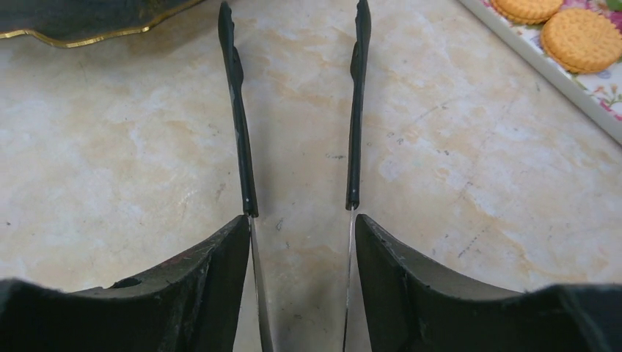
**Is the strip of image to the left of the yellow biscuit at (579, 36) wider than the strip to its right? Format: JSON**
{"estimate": "yes"}

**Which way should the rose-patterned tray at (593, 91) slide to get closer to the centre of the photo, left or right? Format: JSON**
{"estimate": "left"}

